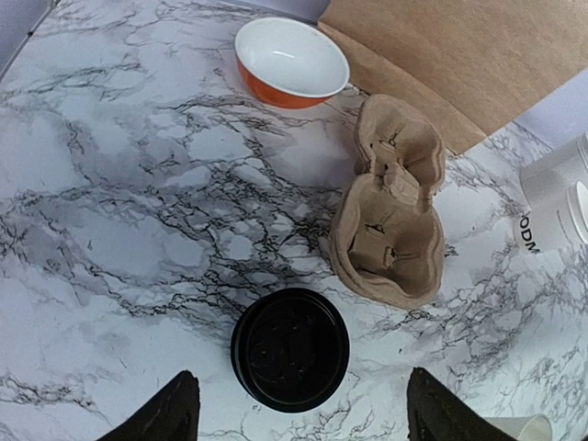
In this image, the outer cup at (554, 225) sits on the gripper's right.
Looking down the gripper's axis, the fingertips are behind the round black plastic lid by 10 cm.
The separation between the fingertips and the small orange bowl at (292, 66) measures 31 cm.
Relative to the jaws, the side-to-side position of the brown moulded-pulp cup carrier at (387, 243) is 8 cm right.
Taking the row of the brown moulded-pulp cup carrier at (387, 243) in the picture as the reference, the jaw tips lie below it.
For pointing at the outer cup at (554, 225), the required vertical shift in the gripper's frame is down.
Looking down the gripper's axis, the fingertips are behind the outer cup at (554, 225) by 24 cm.
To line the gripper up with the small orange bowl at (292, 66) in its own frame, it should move 1 cm left and 12 cm up.
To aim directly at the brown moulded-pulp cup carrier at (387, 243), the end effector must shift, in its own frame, down.
